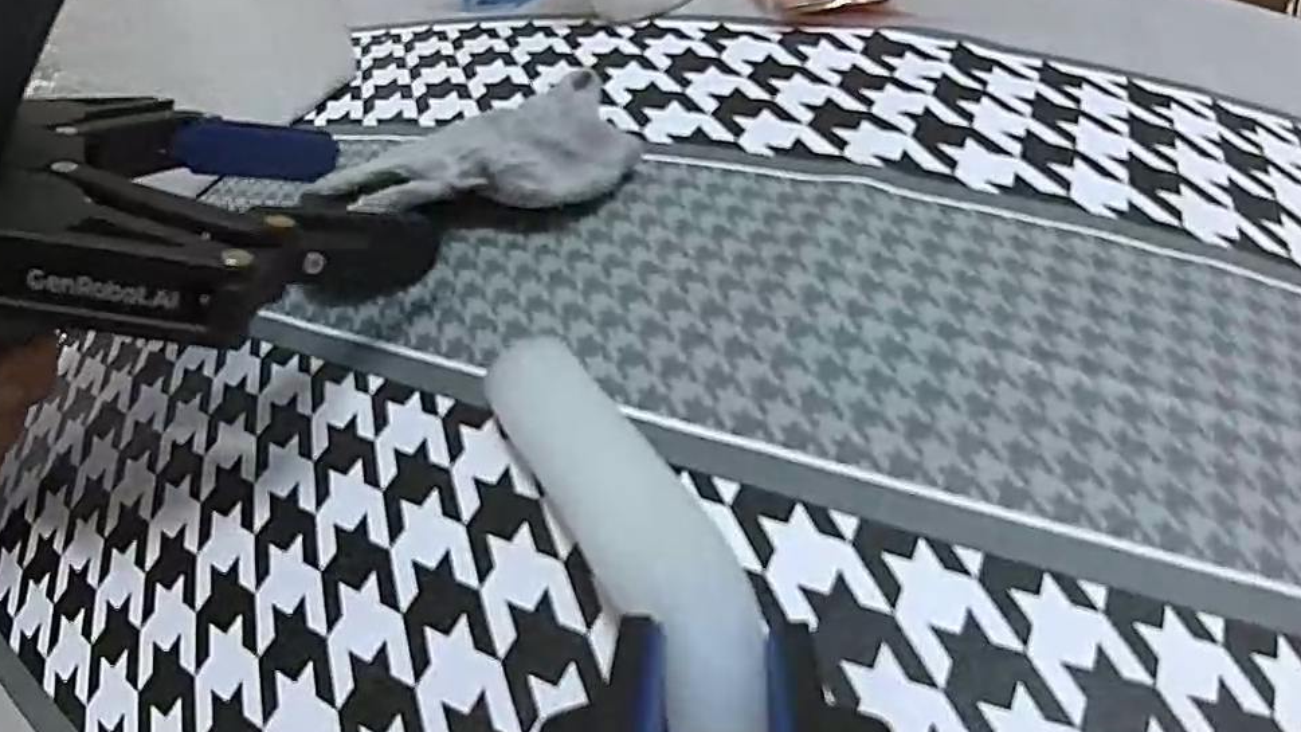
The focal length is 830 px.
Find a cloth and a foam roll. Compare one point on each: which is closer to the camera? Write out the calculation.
Cloth: pixel (551, 151), depth ≈ 23.5 cm
Foam roll: pixel (641, 527), depth ≈ 13.8 cm
Compare the depths: 13.8 < 23.5
Answer: foam roll
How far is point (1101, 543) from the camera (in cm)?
14.2
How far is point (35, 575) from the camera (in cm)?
16.4
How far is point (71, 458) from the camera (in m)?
0.19
